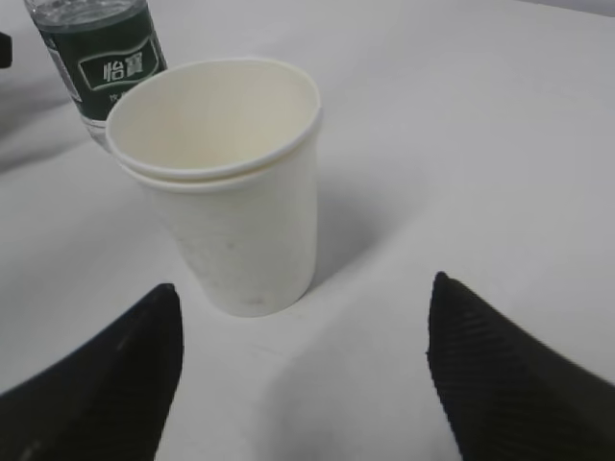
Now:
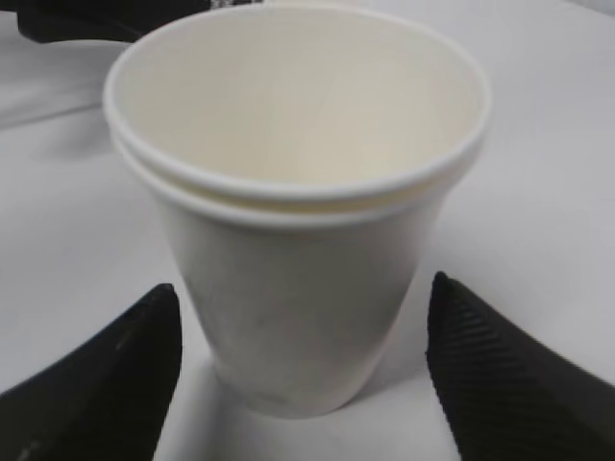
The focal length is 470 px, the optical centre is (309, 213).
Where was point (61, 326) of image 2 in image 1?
[84, 306]
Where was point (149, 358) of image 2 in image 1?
on the gripper
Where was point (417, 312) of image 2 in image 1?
[338, 228]
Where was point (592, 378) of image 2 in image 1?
on the gripper
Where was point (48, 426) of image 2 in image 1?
on the gripper
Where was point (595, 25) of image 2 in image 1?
out of view
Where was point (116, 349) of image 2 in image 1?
on the gripper
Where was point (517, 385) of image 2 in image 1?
on the gripper
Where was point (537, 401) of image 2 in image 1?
on the gripper
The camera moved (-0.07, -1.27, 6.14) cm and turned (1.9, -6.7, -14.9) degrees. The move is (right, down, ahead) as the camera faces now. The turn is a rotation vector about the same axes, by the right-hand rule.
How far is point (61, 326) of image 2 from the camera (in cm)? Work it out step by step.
Match in image 1: (84, 306)
Lens distortion: small
Corrected for the turn = (84, 306) rotated by (-1.9, 6.7, 14.9) degrees = (130, 266)
Parallax in x = 130 - 61 = 69 px
Pixels from centre = 130 - 309 = -179 px
Depth = (focal length * move right - pixels from centre * move ahead) / parallax = (470 * (-0.07) - (-179) * 6.14) / 69 = (-32.9 - (-1099.06)) / 69 = 1066.16 / 69 = 15.5 cm
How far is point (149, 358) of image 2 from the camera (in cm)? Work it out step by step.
Match in image 1: it moves with the camera, so can't triangulate
Estimated depth ~ 9.7 cm
